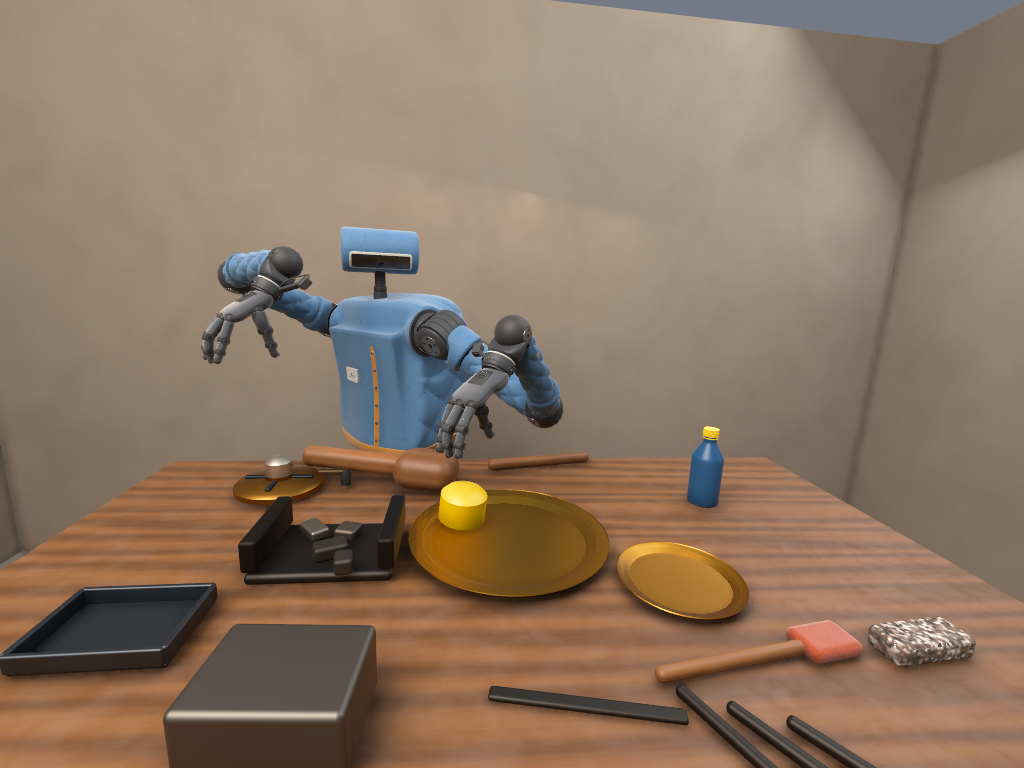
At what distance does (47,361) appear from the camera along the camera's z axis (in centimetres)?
193.0

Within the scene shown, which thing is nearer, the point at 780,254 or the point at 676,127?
the point at 676,127

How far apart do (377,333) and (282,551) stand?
0.63 meters

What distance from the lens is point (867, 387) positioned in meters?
2.40

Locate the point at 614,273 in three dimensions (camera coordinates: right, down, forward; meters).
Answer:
(0.464, -0.500, 2.124)

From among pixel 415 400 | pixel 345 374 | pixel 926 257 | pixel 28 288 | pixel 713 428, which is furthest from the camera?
pixel 926 257

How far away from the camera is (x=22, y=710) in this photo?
49.5 cm

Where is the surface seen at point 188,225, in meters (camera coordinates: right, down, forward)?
(-1.300, -0.637, 1.885)

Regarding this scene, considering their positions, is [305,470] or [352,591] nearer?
[352,591]

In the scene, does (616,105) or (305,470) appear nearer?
(305,470)

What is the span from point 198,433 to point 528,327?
1862 millimetres

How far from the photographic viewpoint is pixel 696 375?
2274 mm

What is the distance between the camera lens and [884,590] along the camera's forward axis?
0.76m

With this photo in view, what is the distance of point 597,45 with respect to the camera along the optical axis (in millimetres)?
1919

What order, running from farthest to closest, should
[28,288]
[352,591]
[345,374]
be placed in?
[28,288] → [345,374] → [352,591]

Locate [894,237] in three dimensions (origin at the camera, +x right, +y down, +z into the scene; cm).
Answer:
(182.9, -70.1, 224.3)

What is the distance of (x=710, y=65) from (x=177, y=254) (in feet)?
7.70

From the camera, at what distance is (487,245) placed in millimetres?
2034

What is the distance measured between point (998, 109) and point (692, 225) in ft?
3.88

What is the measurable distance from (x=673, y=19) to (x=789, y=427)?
76.20 inches

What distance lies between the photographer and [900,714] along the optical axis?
20.91 inches

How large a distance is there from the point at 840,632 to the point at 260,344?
83.29 inches

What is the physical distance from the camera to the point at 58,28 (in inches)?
67.01
